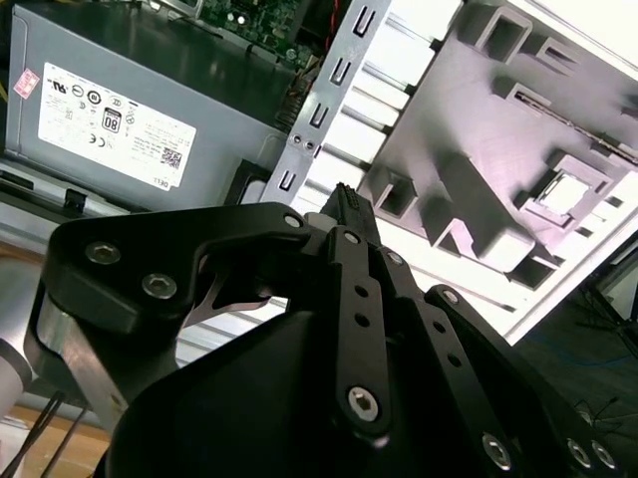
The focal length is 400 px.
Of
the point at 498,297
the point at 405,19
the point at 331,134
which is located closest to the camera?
the point at 405,19

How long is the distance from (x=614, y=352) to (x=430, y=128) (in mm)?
1871

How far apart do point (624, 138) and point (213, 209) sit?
1.311 feet

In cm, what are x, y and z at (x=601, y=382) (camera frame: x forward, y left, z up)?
(179.0, -130.2, -67.6)

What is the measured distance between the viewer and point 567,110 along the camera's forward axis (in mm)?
340

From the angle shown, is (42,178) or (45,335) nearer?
(45,335)

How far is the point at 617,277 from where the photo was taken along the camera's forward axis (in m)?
1.32

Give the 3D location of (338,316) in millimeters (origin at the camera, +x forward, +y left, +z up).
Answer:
(84, -4, -17)

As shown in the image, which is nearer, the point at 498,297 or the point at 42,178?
the point at 42,178

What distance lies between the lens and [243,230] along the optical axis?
10.5cm

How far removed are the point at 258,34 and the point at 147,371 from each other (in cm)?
29.9

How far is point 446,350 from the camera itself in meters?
0.09

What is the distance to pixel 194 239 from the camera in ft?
0.30

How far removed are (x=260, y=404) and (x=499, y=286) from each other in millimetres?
448

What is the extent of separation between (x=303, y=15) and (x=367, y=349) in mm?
157

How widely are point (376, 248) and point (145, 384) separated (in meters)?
0.08

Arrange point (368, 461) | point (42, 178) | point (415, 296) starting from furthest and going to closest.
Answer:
point (42, 178) → point (415, 296) → point (368, 461)

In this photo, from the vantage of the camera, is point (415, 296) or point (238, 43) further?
point (238, 43)

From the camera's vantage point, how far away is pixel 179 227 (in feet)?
0.31

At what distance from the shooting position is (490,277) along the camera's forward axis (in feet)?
1.47

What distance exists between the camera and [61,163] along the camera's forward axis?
0.22 m

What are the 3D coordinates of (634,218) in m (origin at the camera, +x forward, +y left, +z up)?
(0.401, -0.326, 0.018)

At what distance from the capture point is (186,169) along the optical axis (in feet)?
0.72
